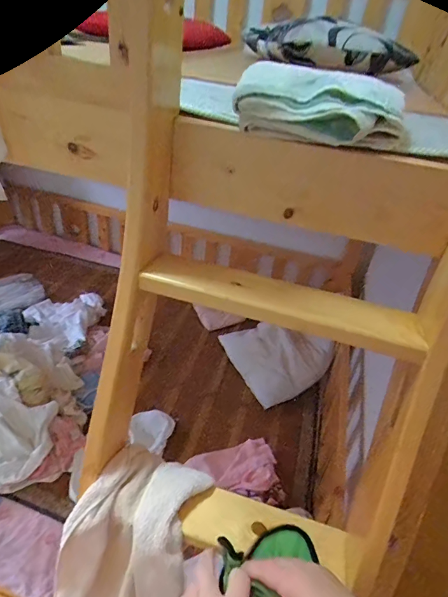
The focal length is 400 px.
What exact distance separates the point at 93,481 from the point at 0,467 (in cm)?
74.8

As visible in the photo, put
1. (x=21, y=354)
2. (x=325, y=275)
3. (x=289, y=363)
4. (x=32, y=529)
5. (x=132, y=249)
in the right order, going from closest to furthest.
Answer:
(x=132, y=249)
(x=325, y=275)
(x=32, y=529)
(x=21, y=354)
(x=289, y=363)

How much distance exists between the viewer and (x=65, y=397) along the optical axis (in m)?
1.26

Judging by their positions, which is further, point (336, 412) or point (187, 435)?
point (187, 435)

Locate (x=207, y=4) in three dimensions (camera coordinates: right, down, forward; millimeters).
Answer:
(-53, -953, 1299)

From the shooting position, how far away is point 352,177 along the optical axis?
45.8cm

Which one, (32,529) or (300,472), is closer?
(32,529)

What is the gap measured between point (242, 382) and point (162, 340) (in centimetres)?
35.3

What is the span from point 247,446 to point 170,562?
81.6 centimetres

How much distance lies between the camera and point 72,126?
19.23 inches

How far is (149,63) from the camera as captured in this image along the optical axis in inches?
16.23

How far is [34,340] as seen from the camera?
143.2cm

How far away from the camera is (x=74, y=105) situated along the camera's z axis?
0.47m

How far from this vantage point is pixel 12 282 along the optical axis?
1704 mm

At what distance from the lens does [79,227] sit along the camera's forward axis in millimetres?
1984

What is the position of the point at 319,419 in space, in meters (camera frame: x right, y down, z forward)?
(0.323, 0.407, 1.351)

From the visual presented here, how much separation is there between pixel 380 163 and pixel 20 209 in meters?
1.96

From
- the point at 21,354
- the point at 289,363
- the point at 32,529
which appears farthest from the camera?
the point at 289,363

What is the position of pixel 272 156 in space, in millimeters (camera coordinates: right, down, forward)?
(54, -160, 449)

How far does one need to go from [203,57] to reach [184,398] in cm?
122.0

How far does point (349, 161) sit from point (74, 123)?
328 millimetres

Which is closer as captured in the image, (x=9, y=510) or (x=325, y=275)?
(x=325, y=275)

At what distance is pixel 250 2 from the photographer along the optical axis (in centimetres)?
124.7
